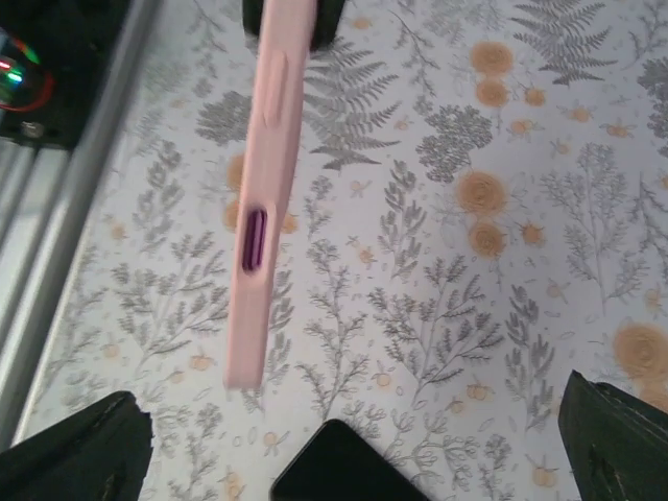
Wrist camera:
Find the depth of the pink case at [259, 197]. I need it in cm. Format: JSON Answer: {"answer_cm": 12.1}
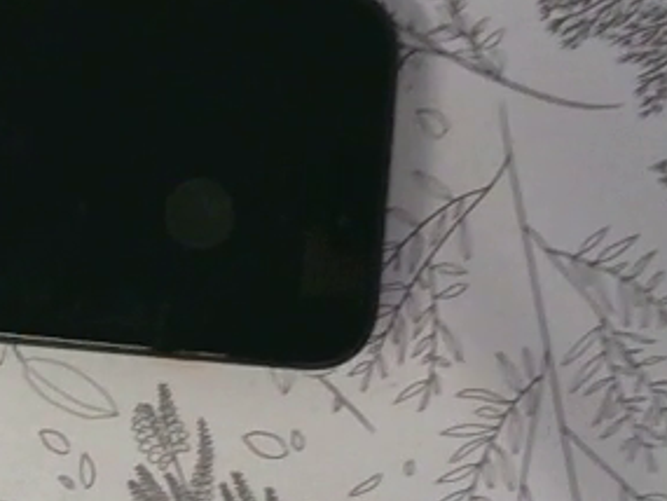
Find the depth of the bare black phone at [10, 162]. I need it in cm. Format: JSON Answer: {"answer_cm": 18.6}
